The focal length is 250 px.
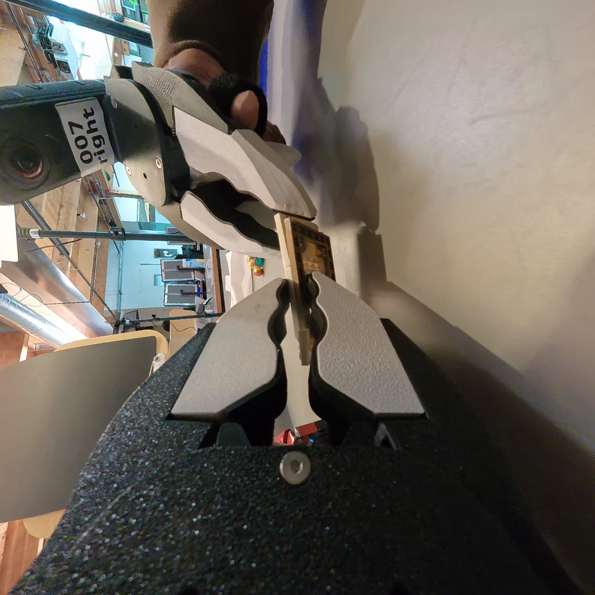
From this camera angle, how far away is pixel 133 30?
3.449ft

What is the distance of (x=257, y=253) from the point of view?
0.512 feet

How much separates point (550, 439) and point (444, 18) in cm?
15.9

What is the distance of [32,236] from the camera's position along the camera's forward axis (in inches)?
25.49

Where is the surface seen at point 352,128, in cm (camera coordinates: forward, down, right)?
(15.6, -10.6, 3.5)

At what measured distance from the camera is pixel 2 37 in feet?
12.702

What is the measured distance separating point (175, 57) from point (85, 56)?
736.3 cm

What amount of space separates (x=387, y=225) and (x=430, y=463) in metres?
0.111

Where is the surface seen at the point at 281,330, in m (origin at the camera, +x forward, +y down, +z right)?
(0.106, 0.014, -0.007)

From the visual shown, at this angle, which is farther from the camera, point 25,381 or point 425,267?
point 25,381

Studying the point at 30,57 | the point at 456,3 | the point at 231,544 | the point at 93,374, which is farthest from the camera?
the point at 30,57

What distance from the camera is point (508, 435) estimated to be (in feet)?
0.284

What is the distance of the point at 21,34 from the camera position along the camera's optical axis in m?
3.859

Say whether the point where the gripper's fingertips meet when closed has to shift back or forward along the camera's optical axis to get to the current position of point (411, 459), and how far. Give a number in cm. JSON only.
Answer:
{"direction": "back", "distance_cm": 9.3}

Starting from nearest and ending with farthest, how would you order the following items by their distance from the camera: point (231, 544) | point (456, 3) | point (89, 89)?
point (231, 544) → point (456, 3) → point (89, 89)

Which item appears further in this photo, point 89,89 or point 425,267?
point 89,89

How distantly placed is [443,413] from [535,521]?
0.060 metres

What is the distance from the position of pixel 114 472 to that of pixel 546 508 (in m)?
0.122

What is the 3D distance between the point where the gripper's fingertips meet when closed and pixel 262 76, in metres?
0.318

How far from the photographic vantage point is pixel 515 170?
0.082 metres

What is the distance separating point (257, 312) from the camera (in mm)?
99

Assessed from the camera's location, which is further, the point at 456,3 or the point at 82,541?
the point at 456,3

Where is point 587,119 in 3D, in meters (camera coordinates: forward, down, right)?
(0.067, -0.047, 0.077)

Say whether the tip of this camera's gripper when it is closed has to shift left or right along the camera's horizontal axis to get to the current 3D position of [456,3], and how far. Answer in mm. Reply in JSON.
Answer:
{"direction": "right", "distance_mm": 62}

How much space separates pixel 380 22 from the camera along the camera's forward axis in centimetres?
13.1

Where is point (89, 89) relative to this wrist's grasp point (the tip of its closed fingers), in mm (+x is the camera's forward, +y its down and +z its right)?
(5, -114, -123)

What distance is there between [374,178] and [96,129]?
17.6 centimetres
